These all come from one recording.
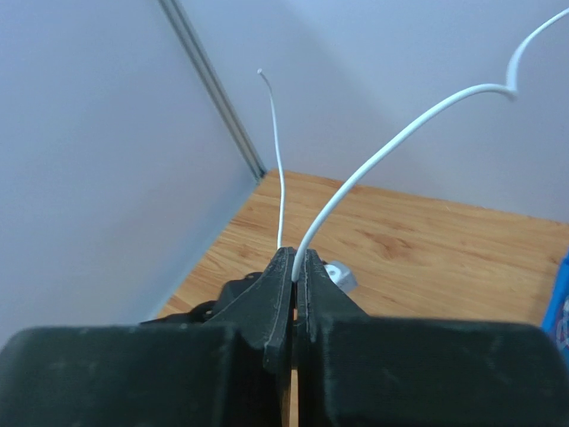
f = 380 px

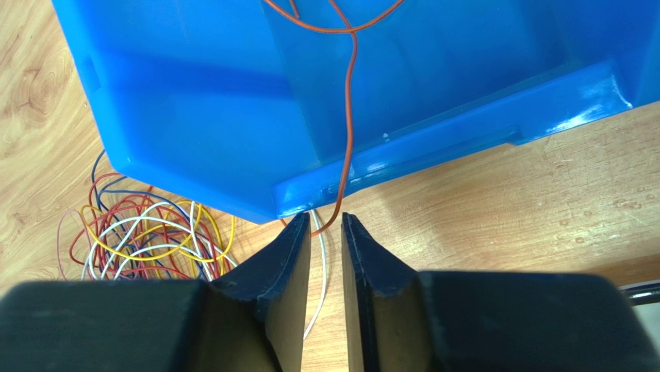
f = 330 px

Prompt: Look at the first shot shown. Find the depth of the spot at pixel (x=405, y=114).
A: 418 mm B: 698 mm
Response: B: 698 mm

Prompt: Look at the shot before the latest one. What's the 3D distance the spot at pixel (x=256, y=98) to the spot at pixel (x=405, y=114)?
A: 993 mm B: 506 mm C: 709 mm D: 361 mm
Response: D: 361 mm

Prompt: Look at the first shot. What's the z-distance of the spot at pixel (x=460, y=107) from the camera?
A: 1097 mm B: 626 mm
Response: B: 626 mm

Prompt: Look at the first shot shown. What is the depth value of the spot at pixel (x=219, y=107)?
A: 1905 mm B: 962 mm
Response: B: 962 mm

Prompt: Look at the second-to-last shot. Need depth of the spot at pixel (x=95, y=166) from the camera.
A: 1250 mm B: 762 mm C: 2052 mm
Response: B: 762 mm

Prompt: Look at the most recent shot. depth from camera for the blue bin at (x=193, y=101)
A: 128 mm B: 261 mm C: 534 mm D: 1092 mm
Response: A: 128 mm

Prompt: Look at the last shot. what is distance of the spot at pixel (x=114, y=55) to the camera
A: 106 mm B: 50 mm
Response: A: 106 mm

